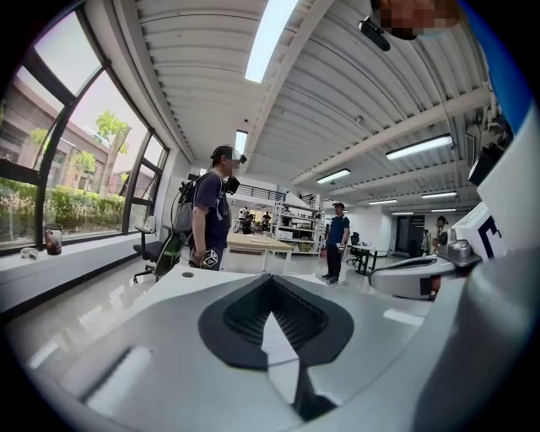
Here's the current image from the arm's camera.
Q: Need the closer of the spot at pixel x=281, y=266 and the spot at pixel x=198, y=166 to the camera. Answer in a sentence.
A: Measured from the camera, the closer of the spot at pixel x=281, y=266 and the spot at pixel x=198, y=166 is the spot at pixel x=281, y=266.
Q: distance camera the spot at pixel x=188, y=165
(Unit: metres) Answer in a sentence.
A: Looking through the camera, the spot at pixel x=188, y=165 is about 3.69 metres away.
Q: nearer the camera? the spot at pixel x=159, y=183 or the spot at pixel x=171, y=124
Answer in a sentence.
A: Measured from the camera, the closer of the spot at pixel x=159, y=183 and the spot at pixel x=171, y=124 is the spot at pixel x=171, y=124.
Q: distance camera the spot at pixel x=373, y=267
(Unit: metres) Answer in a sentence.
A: The camera is separated from the spot at pixel x=373, y=267 by 2.81 metres.
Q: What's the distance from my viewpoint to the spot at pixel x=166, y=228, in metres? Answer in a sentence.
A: The range from the camera to the spot at pixel x=166, y=228 is 1.65 metres.
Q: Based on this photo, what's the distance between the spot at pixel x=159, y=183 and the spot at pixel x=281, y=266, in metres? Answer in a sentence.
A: The straight-line distance between the spot at pixel x=159, y=183 and the spot at pixel x=281, y=266 is 3.76 metres.
